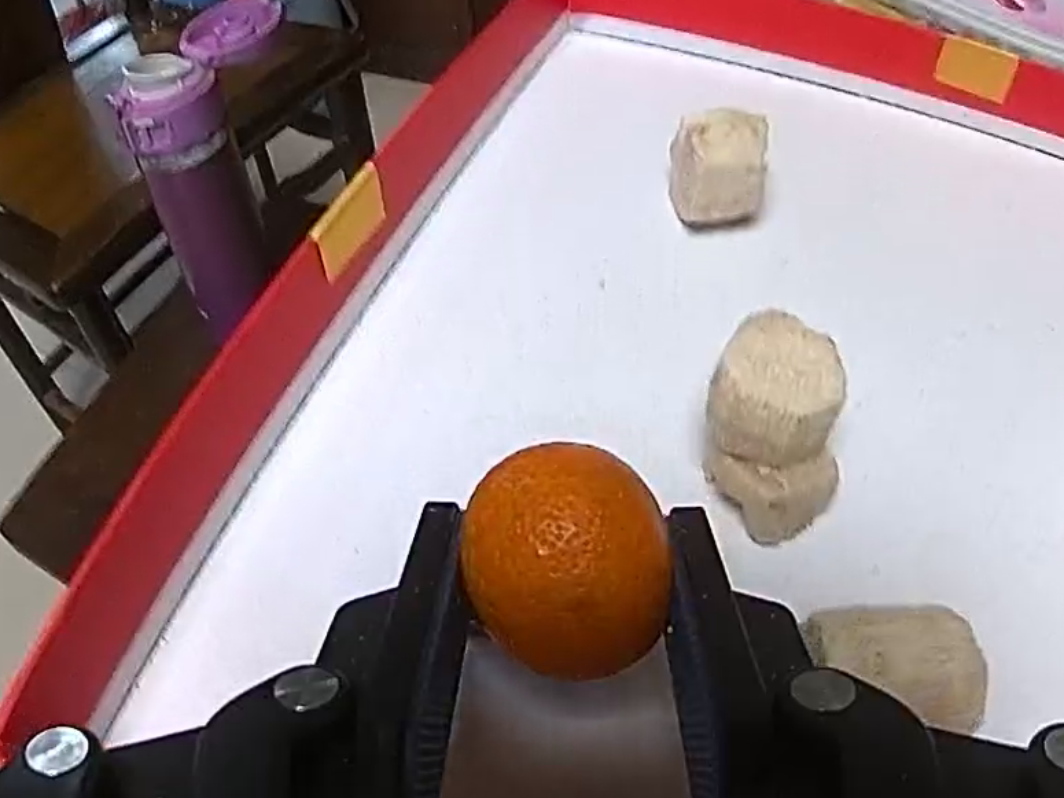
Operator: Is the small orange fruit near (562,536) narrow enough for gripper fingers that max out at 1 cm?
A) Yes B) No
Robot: B
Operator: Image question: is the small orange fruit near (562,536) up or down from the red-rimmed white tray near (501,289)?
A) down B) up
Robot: A
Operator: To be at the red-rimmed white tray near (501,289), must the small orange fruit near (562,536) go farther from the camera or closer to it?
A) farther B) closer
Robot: A
